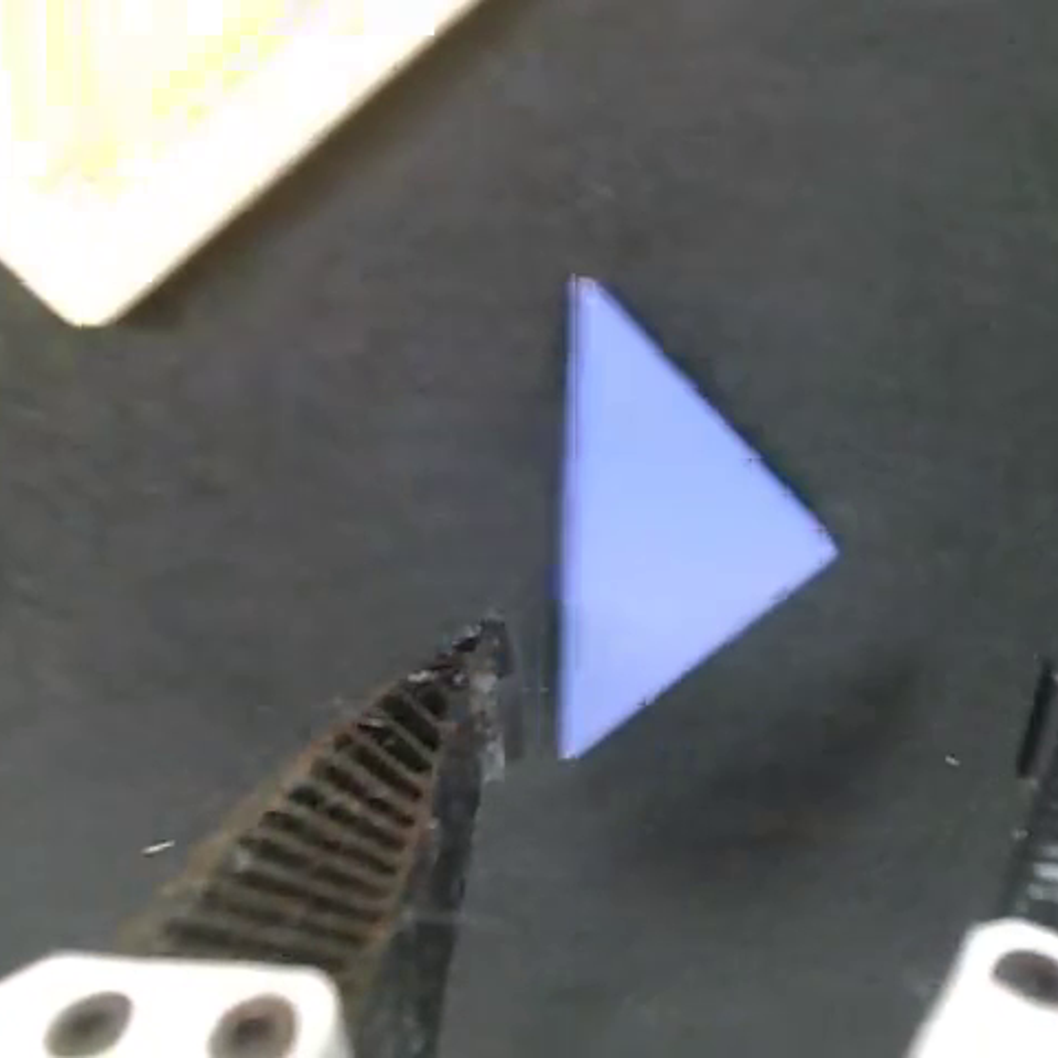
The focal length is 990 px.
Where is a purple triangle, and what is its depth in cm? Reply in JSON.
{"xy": [664, 532], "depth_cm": 13.7}
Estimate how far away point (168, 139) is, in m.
0.111
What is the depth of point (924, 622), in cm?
14.6
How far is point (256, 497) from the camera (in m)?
0.133
